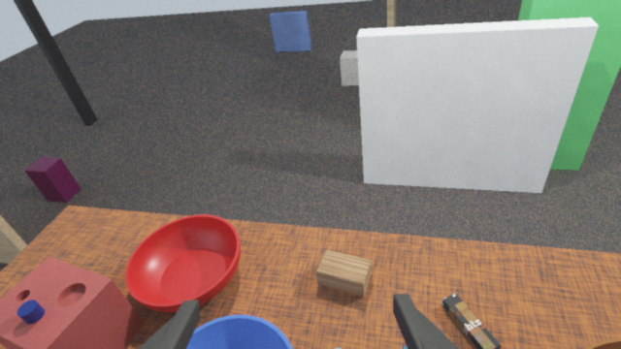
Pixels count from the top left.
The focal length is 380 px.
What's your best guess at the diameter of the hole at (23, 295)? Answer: 1 cm.
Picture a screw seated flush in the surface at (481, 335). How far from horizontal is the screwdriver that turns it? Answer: 89 degrees.
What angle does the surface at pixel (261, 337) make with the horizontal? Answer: 54 degrees.
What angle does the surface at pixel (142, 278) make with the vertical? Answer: 36 degrees.
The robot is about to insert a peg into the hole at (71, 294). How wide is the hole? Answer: 2 cm.
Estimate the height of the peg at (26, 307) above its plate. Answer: 1 cm.
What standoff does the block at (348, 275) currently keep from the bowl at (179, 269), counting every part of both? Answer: 8 cm.
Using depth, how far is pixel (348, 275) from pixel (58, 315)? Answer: 24 cm.
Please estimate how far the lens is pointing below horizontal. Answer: 38 degrees.
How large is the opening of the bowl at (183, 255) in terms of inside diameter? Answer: 11 cm.
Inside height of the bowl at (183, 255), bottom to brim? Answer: 3 cm.
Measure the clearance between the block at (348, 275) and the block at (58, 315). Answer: 17 cm.
